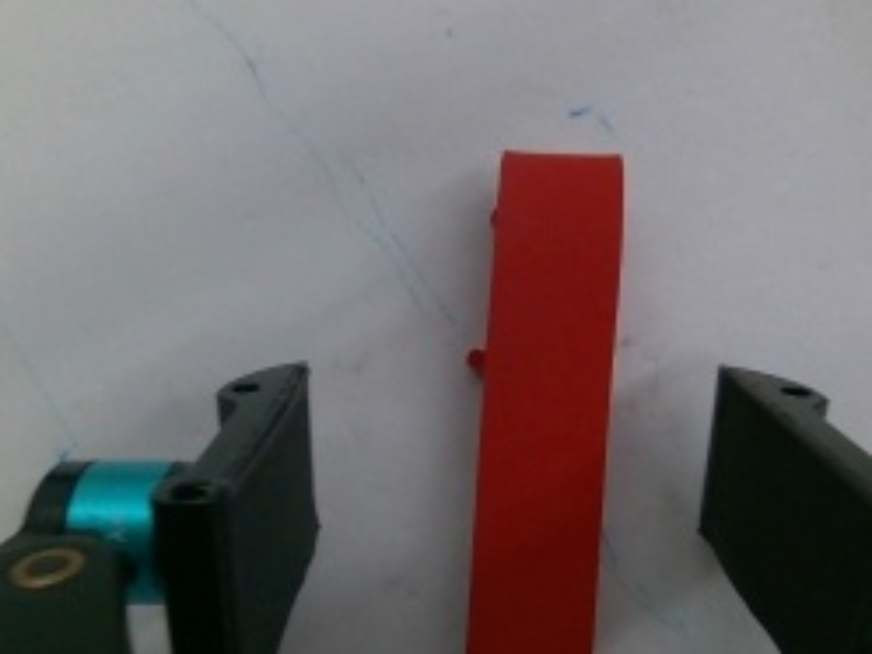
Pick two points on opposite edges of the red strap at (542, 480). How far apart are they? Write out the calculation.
Physical size ~ 1.5 cm
Opposite edges: (480, 477), (599, 484)
Apparent size = sqrt((599 - 480)**2 + (484 - 477)**2) = 119 px
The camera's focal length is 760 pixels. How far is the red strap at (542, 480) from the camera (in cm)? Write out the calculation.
Distance from the camera = focal length * physical size / apparent size = 760 * 1.5 / 119 = 9.6 cm
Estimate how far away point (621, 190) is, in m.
0.099
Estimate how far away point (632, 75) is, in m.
0.116
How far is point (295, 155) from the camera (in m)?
0.115
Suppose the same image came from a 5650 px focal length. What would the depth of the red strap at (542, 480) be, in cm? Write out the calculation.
Distance from the camera = focal length * physical size / apparent size = 5650 * 1.5 / 119 = 71.2 cm
